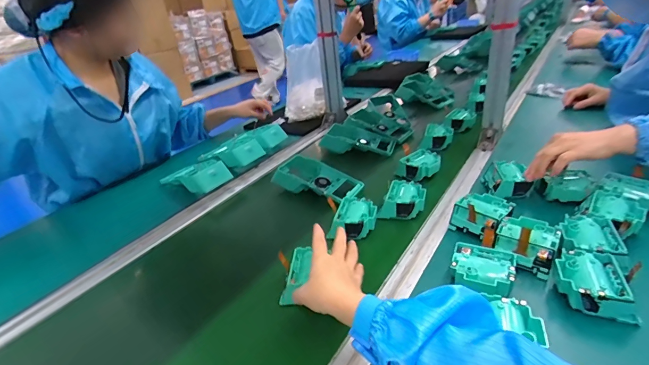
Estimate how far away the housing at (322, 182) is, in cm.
74.4
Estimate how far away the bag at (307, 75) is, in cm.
107.9
